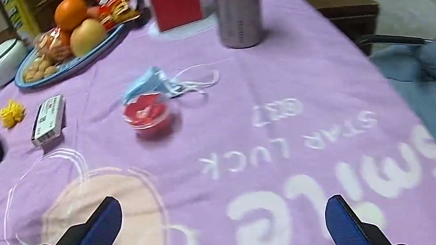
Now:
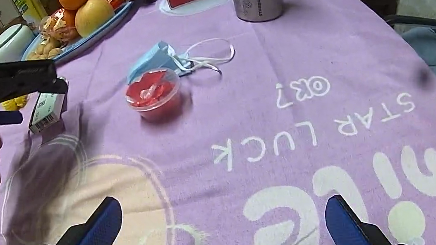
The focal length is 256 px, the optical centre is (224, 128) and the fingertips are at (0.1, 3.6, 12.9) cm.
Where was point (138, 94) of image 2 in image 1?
[135, 114]
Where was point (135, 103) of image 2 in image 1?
[133, 122]
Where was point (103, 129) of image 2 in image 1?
[101, 144]
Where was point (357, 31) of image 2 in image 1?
[328, 56]
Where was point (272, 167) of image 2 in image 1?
[251, 176]
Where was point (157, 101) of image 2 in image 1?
[152, 121]
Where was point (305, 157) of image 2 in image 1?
[278, 167]
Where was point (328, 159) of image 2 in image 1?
[298, 169]
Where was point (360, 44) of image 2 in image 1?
[329, 67]
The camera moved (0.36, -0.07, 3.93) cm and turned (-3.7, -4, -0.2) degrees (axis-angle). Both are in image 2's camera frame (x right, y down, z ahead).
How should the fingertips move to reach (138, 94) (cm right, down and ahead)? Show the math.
Match in image 1: (135, 114)
Lens distortion: small
Without the rotation = (135, 114) rotated by (3.7, 4, 0.2) degrees = (154, 98)
Shift in x = 154 - 138 = 16 px
Pixels from centre = 154 - 224 = -70 px
Depth = (focal length × move right - pixels from centre × move ahead) / shift = (256 × 0.36 - (-70) × 3.93) / 16 = (92.16 - (-275.1)) / 16 = 367.26 / 16 = 23.0 cm
Right of the camera ≈ -8.0 cm
Down from the camera ≈ -3.2 cm
From the fingertips = (right, down, depth) - fingertips = (-8.0, -3.2, 23.0) - (0.1, 3.6, 12.9) = (-8.1, -6.8, 10.1) cm
Between the fingers? no
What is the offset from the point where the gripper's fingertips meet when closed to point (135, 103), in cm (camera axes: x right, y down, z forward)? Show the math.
Match in image 1: (133, 122)
Lens distortion: small
Without the rotation = (133, 122) rotated by (3.7, 4, 0.2) degrees = (152, 105)
Shift in x = 152 - 135 = 17 px
Pixels from centre = 152 - 224 = -72 px
Depth = (focal length × move right - pixels from centre × move ahead) / shift = (256 × 0.36 - (-72) × 3.93) / 17 = (92.16 - (-282.96)) / 17 = 375.12 / 17 = 22.1 cm
Right of the camera ≈ -8.0 cm
Down from the camera ≈ -2.2 cm
From the fingertips = (right, down, depth) - fingertips = (-8.0, -2.2, 22.1) - (0.1, 3.6, 12.9) = (-8.1, -5.8, 9.2) cm
Between the fingers? no
